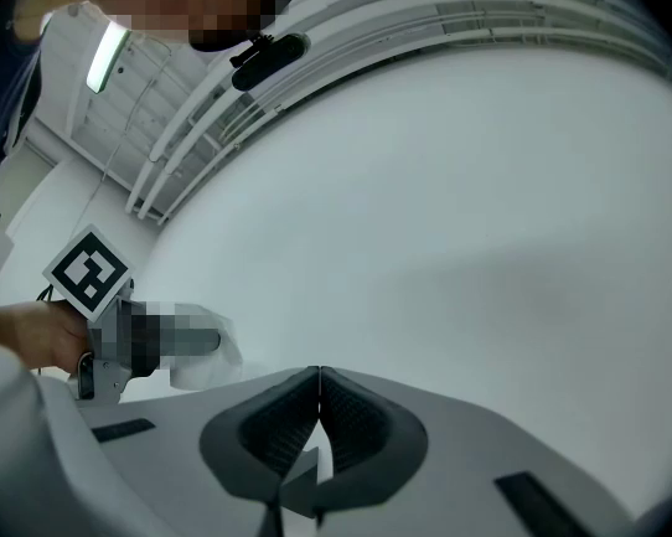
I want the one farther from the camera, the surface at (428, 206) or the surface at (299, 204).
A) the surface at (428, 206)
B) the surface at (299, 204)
B

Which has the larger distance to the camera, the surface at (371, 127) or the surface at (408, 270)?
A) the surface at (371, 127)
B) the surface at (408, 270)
A

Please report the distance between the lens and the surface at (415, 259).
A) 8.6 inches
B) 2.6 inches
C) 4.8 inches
A

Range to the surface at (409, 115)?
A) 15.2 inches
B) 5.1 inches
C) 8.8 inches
A

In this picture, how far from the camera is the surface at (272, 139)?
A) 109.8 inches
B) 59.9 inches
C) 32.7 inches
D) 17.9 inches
C

